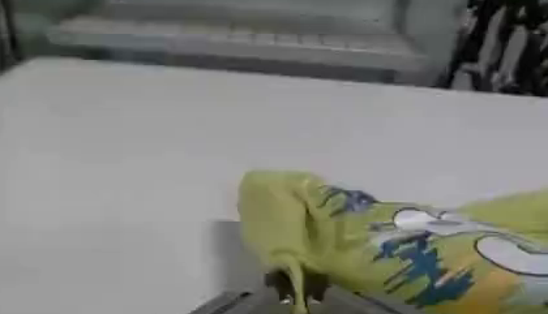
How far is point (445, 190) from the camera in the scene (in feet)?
1.229

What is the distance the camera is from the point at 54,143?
0.386m

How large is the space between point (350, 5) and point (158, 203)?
47.51 inches

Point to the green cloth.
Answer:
(465, 275)

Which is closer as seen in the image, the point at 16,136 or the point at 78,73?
the point at 16,136

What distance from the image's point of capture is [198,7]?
1355 mm

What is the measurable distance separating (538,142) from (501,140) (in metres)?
0.041

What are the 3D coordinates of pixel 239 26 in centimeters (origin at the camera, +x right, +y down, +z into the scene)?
(-9.4, -34.9, 117.1)

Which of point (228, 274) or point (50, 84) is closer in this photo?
point (228, 274)

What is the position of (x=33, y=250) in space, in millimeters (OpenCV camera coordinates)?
(-150, 59, 263)

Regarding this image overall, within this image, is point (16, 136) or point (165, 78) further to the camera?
point (165, 78)

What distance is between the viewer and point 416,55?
3.355 ft

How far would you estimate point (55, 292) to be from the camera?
235 mm

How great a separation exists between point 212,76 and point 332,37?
63.9cm

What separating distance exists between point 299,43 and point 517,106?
0.590 m

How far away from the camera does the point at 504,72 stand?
116.0cm

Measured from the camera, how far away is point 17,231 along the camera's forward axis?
0.279 metres

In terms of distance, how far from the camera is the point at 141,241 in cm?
28.0
